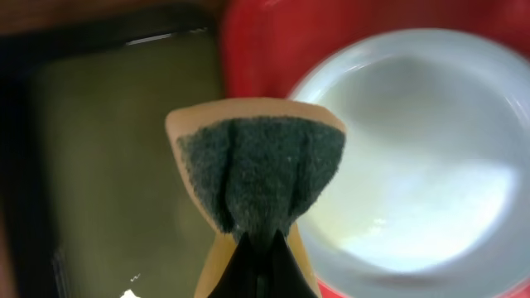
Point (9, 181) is 1 inch above the table.
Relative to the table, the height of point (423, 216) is 0 inches.
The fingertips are 4 inches off the table.
